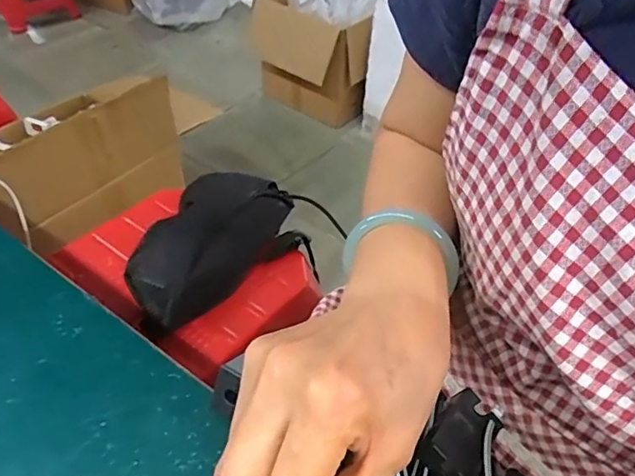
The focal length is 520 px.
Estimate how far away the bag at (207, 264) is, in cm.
64.7
